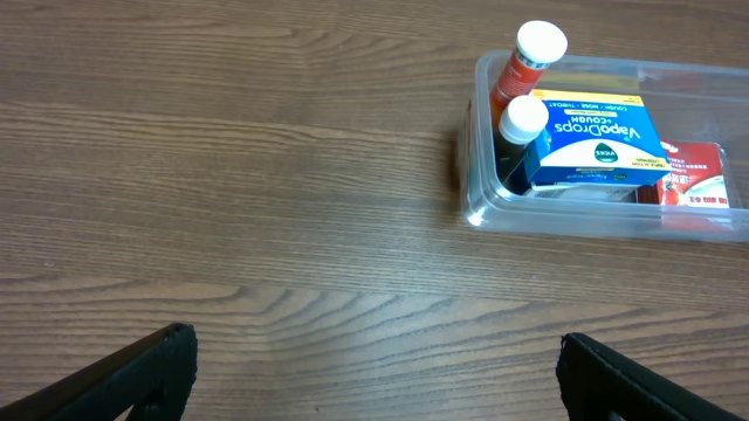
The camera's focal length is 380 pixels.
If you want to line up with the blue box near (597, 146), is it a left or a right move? right
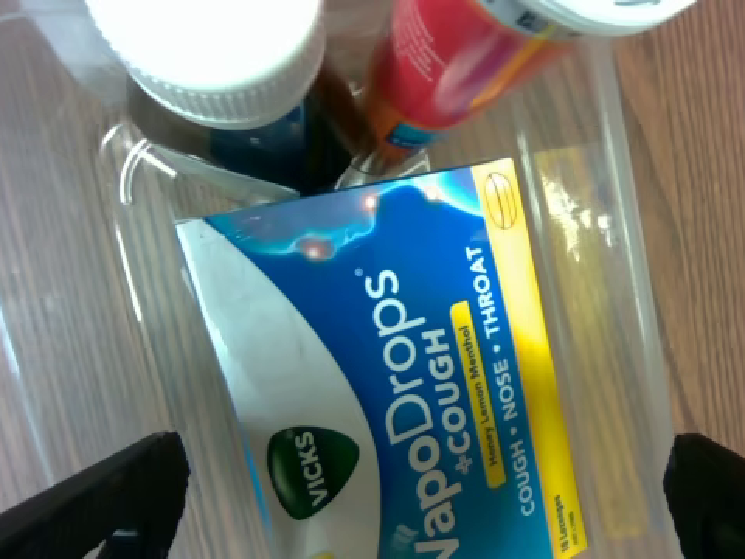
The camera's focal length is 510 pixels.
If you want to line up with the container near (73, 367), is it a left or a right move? left
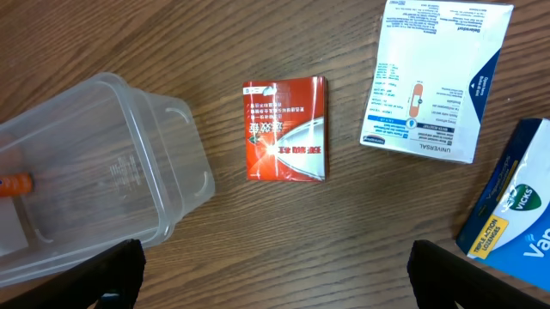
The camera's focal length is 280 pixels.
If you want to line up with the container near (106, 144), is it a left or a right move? left
